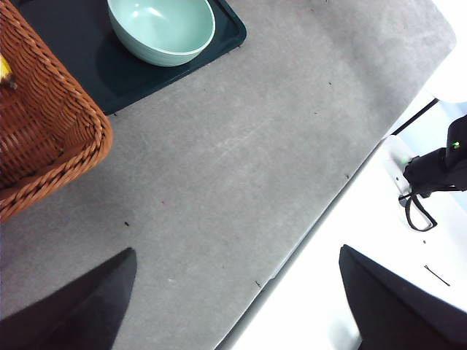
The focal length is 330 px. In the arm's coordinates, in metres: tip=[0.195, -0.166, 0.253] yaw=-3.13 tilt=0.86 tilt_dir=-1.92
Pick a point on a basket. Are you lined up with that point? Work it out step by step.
Basket: at (55, 134)
Spot straight below the gripper: (149, 302)
Offset right in the image ≈ -0.107 m
Offset up in the image ≈ 0.147 m
Image right, in the arm's axes = (cos(yaw), sin(yaw)) = (cos(-3.13), sin(-3.13)) = (-1.000, -0.012)
Image up, in the arm's axes = (-sin(yaw), cos(yaw)) = (0.012, -1.000)
Move = offset right * image right + offset up * image up = -0.107 * (-1.000, -0.012) + 0.147 * (0.012, -1.000) = (0.109, -0.146) m
New position = tip + move = (0.195, -0.166) + (0.109, -0.146) = (0.304, -0.312) m
Length of the move = sqrt(0.109^2 + (-0.146)^2) = 0.182 m
Lined up (within 0.02 m)? 0.182 >= 0.02, so no
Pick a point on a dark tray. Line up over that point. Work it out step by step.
Dark tray: at (75, 28)
Spot straight below the gripper: (149, 302)
Offset right in the image ≈ -0.116 m
Offset up in the image ≈ 0.286 m
Image right, in the arm's axes = (cos(yaw), sin(yaw)) = (cos(-3.13), sin(-3.13)) = (-1.000, -0.012)
Image up, in the arm's axes = (-sin(yaw), cos(yaw)) = (0.012, -1.000)
Move = offset right * image right + offset up * image up = -0.116 * (-1.000, -0.012) + 0.286 * (0.012, -1.000) = (0.119, -0.285) m
New position = tip + move = (0.195, -0.166) + (0.119, -0.285) = (0.314, -0.451) m
Length of the move = sqrt(0.119^2 + (-0.285)^2) = 0.309 m
Lined up before the move (within 0.02 m)? 0.309 >= 0.02, so no
